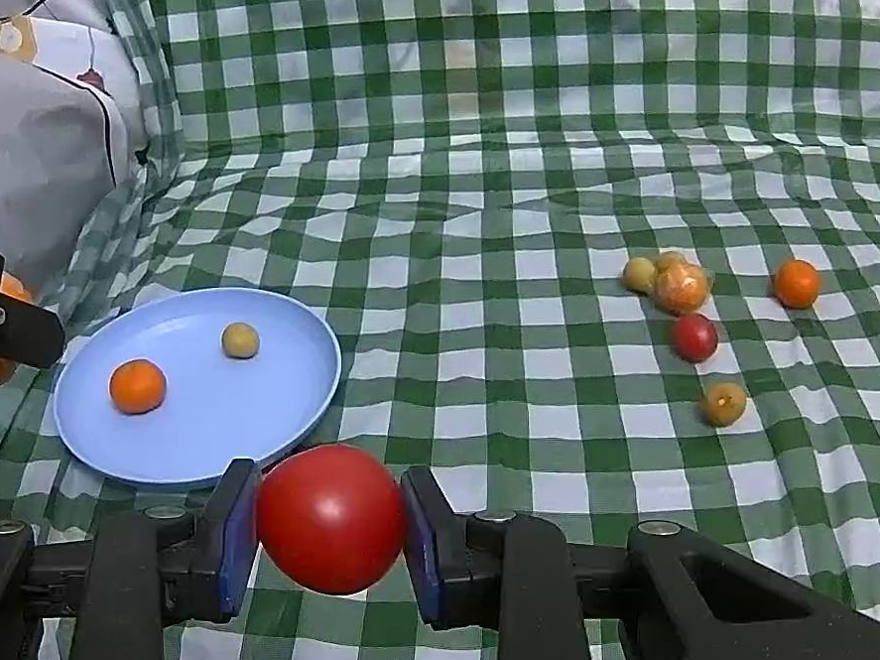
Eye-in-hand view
Splitting the image down the middle and listing items per half, on which half's list, left or right, does the orange located at (137, 387) appear? Left.
If a robot used the orange located at (137, 387)'s position as its estimate of where the red tomato located at (329, 508) is, which way would that estimate be off in the image, left or right? Left.
Suppose the orange located at (137, 387) and the red tomato located at (329, 508) were aligned directly in front of the lens, one behind the other. Which would hide the other, the orange located at (137, 387) or the red tomato located at (329, 508)? The red tomato.
For which would a laser rangefinder at the camera measure a longer light flight time: the red tomato located at (329, 508) or the orange located at (137, 387)? The orange.
